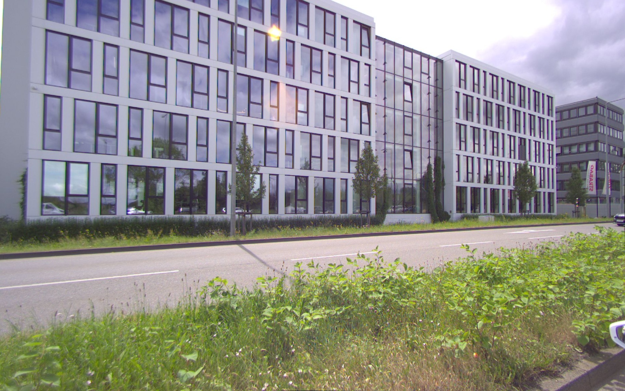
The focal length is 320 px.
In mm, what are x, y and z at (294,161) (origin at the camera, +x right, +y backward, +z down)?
(-1664, -25879, -2818)

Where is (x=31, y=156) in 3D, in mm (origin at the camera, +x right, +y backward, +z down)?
(-15468, -17466, -2185)

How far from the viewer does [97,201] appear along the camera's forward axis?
1899 cm

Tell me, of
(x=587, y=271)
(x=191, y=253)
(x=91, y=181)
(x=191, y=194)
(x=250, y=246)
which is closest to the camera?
(x=587, y=271)

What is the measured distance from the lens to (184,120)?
21.8 meters

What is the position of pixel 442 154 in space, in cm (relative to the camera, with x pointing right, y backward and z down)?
(1491, -3738, -483)

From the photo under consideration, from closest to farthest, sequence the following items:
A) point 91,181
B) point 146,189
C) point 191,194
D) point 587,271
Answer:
point 587,271
point 91,181
point 146,189
point 191,194

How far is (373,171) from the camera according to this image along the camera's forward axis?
77.3 ft

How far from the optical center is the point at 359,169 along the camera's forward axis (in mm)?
24413

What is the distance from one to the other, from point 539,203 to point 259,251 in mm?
51302

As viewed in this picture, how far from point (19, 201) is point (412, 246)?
21.0m

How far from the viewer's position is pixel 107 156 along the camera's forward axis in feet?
63.3

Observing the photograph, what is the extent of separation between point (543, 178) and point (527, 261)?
52.2 metres

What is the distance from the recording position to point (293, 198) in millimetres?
26101

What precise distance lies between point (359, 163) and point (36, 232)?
64.0ft

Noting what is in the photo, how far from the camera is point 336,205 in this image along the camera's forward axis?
91.7ft

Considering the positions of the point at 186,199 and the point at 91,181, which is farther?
the point at 186,199

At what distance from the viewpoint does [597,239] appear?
6504 mm

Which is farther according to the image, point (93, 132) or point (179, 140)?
point (179, 140)

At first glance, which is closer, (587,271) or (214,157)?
(587,271)

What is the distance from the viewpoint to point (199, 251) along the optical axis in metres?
9.04

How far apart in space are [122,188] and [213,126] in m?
6.93

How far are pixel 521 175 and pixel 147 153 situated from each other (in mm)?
35398
